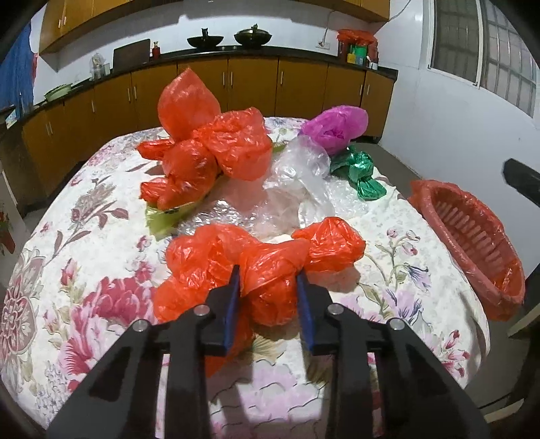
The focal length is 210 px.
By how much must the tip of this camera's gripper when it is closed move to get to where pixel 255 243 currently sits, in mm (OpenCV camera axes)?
(-8, -20, 0)

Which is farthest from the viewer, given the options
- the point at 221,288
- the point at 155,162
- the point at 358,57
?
the point at 358,57

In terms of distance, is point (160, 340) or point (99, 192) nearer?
point (160, 340)

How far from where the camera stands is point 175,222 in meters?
0.175

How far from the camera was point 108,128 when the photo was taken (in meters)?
1.221

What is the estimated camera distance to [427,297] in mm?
130

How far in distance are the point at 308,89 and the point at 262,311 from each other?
1.754 m

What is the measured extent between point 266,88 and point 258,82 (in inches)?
3.31

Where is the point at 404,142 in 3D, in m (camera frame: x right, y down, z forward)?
(1.270, -0.725, 1.533)

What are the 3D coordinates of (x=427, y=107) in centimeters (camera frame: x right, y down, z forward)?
(132.7, -94.4, 114.7)

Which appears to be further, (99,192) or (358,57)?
(358,57)

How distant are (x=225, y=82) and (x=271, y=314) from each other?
162.3 centimetres

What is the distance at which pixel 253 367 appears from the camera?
9.9 cm

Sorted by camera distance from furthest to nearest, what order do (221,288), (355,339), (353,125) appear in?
(353,125) → (221,288) → (355,339)

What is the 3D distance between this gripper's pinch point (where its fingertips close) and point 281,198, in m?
0.071

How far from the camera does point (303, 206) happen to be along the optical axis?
0.178 m

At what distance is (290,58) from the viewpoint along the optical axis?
4.013ft

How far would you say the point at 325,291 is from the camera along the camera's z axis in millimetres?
92

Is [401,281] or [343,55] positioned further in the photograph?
[343,55]

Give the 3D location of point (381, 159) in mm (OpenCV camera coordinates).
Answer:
(1008, -548, 1607)

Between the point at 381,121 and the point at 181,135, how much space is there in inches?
84.80

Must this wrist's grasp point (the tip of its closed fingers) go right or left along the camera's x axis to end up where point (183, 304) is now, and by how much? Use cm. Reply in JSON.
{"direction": "left", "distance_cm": 4.4}

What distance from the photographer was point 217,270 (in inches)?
4.41

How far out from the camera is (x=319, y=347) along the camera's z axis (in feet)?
0.204

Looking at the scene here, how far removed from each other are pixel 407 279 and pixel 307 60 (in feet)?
5.613

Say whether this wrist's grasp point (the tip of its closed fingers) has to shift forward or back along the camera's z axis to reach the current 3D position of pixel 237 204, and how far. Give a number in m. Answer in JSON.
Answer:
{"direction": "forward", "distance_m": 0.052}

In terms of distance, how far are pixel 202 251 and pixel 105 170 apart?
0.999 feet
